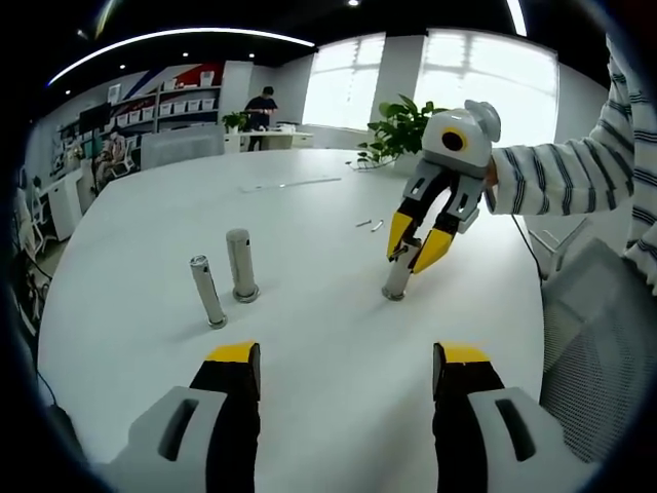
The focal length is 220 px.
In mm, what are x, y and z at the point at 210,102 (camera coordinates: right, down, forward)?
(-2809, -3163, 3159)

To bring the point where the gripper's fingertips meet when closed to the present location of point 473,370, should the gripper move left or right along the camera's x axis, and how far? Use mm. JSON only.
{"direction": "right", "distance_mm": 54}

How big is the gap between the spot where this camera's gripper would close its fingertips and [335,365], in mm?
40

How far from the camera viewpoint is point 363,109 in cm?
272.3

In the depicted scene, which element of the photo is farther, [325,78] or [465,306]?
[325,78]

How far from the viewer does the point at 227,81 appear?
3.134 meters

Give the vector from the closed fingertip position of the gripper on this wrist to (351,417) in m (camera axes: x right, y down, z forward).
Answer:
(0.002, 0.050, -0.004)

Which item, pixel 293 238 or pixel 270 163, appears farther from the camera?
pixel 270 163

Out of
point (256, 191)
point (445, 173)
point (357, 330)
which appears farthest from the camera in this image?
point (256, 191)

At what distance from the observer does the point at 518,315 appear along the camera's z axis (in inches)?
8.36

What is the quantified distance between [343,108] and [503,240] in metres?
3.407

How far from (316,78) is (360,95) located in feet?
4.015

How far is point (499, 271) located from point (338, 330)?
0.304 m

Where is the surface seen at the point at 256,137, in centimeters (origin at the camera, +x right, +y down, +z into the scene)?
(-159.2, -208.5, 335.9)

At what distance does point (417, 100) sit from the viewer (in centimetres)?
211.5

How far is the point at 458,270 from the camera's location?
285 millimetres

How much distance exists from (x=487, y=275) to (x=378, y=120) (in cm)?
290.7

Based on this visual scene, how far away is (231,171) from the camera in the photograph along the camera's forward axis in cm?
56.0

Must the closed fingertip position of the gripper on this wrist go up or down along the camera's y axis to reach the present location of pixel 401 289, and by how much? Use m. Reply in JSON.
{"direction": "up", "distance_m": 0.020}

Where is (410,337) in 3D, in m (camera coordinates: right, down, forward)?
(0.059, 0.077, 0.176)

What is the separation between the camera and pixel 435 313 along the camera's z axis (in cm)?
20.6

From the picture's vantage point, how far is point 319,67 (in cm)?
295.8

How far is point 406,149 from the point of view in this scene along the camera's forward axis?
0.777 meters

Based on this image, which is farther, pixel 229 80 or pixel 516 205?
pixel 229 80

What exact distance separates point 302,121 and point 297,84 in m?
0.939

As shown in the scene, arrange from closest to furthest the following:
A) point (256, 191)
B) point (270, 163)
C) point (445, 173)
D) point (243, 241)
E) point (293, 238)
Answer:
1. point (243, 241)
2. point (445, 173)
3. point (293, 238)
4. point (256, 191)
5. point (270, 163)

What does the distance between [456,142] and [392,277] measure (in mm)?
151
